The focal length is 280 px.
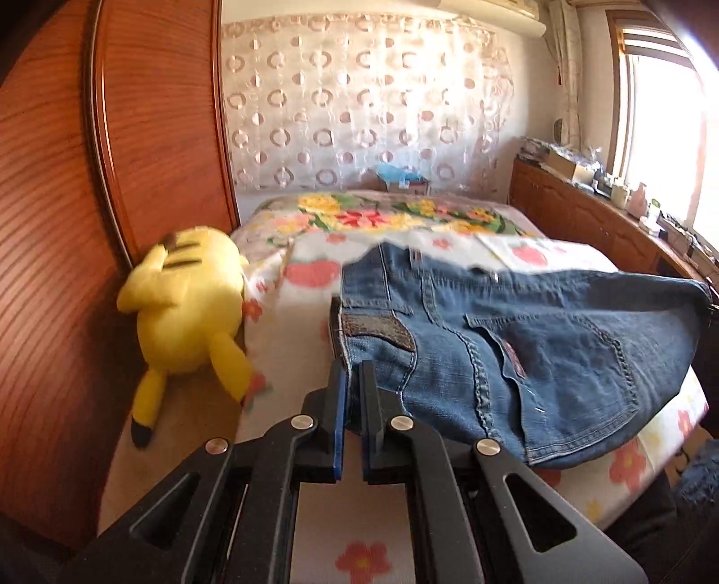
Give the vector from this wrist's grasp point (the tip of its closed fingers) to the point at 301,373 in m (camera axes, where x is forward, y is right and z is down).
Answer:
(0.100, -0.043, 0.027)

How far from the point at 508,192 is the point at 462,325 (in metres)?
2.315

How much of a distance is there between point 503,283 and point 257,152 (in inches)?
80.21

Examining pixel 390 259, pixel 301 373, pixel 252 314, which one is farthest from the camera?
pixel 252 314

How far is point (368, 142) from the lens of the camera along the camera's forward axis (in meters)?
1.776

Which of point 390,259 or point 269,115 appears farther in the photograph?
point 269,115

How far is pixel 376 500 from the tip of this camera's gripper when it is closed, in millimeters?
101

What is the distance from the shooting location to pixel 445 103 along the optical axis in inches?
61.51

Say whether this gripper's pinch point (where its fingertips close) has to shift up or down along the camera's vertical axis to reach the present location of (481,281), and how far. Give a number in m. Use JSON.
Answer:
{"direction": "up", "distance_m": 0.054}

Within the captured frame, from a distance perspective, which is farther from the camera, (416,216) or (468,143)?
(468,143)

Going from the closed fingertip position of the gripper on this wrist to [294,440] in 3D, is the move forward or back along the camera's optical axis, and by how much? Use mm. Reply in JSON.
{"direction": "back", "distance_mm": 62}

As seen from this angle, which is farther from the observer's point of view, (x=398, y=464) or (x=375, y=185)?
(x=375, y=185)

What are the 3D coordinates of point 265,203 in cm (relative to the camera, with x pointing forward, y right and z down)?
(129.6, -43.8, -49.4)

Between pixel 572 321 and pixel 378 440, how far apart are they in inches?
10.26

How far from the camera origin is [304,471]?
0.199 feet

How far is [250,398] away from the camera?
0.212 metres

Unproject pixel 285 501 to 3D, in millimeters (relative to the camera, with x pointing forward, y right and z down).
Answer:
(46, -14, 43)

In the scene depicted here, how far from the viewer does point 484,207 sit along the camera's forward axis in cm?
141.0

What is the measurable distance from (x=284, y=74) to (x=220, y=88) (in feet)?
2.973

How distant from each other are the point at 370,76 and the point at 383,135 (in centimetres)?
47.6

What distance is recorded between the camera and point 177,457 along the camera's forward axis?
1.037ft

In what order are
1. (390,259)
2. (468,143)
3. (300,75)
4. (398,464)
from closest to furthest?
(398,464) < (390,259) < (300,75) < (468,143)

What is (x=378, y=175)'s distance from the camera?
75.55 inches

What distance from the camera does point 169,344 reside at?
1.229 ft

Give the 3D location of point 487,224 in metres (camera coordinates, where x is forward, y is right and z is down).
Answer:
(1.216, 0.663, -0.374)

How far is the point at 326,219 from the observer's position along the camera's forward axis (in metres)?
1.141

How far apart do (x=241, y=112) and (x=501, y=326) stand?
212.3 cm
